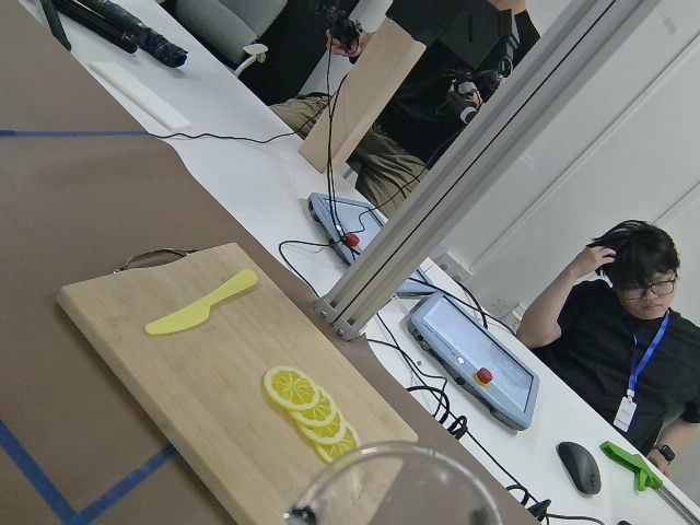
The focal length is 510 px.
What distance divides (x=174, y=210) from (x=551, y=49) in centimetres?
46.9

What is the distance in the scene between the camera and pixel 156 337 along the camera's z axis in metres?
0.463

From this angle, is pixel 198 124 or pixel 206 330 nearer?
pixel 206 330

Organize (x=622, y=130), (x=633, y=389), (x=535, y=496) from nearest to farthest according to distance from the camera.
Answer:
(x=535, y=496) < (x=633, y=389) < (x=622, y=130)

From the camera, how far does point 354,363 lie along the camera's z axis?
62.0 cm

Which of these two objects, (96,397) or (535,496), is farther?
(535,496)

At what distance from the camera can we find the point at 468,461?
24.70 inches

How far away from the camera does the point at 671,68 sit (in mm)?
2018

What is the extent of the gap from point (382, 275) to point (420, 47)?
2.603ft

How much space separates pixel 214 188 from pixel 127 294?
1.664 feet

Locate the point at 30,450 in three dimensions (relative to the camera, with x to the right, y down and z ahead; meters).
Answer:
(-0.224, 0.132, 0.351)

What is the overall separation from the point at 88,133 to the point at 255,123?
0.674 meters

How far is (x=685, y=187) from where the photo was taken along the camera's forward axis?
6.904 feet

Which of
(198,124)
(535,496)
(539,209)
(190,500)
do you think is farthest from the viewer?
(539,209)

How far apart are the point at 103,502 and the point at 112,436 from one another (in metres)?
0.052

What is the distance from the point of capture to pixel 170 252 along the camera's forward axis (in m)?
0.583

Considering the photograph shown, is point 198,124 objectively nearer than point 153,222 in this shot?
No

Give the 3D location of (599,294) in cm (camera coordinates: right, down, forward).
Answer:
(77.9, 10.7, 158.5)

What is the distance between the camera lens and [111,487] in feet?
1.197

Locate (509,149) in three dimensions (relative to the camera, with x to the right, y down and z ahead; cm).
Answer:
(16.2, -11.4, 51.8)

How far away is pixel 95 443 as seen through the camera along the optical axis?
381mm

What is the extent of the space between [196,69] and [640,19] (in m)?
1.139

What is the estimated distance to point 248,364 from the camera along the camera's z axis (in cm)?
50.6
